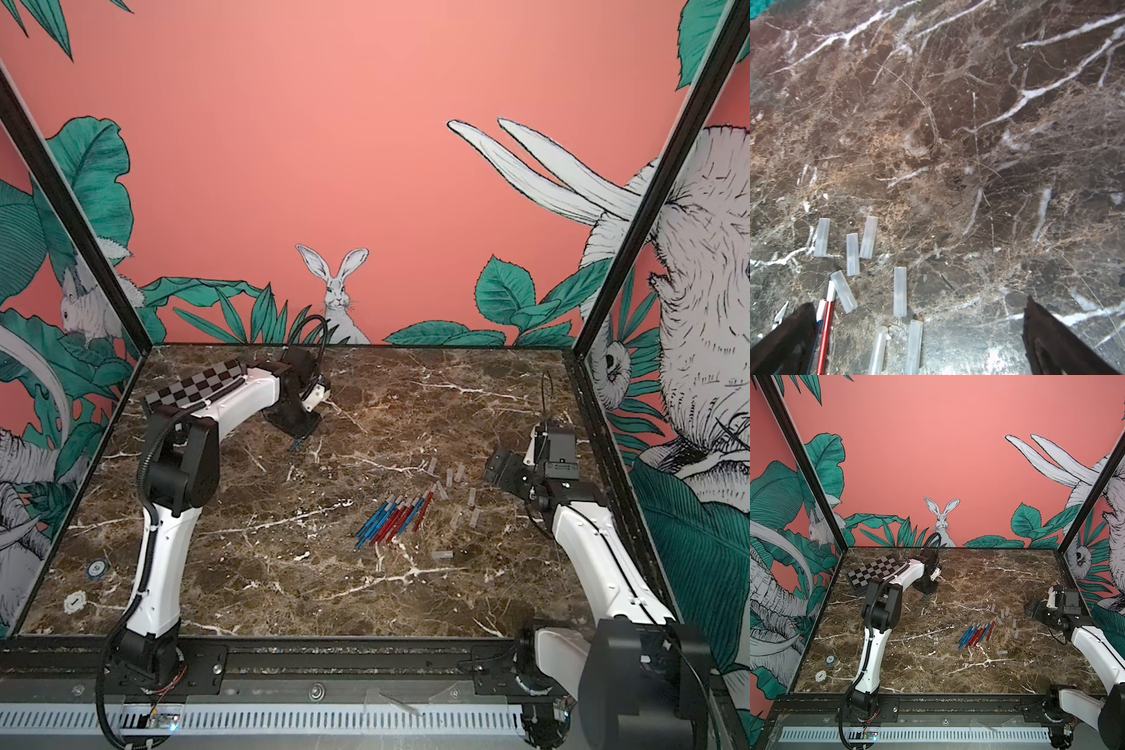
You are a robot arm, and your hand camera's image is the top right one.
wrist image vertical delta from the tool axis to the red knife at 826,330	135 millimetres down
the red knife at 826,330 left/right from fingers	99 millimetres to the left
distance camera to the red knife at 826,330	224 millimetres
